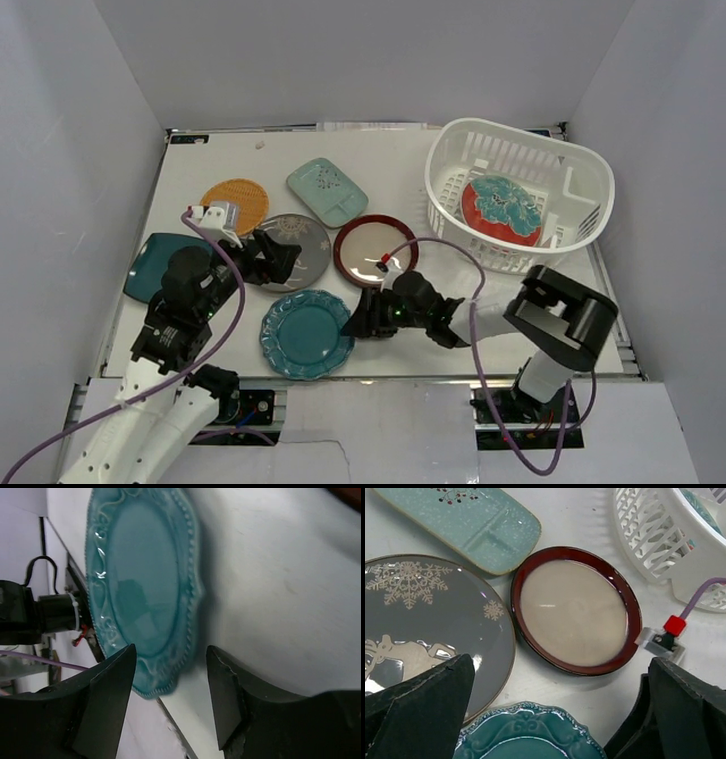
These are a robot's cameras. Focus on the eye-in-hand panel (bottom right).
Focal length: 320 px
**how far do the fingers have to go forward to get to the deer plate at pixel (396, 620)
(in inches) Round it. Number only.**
6

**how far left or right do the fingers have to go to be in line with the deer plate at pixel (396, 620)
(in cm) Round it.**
left: 20

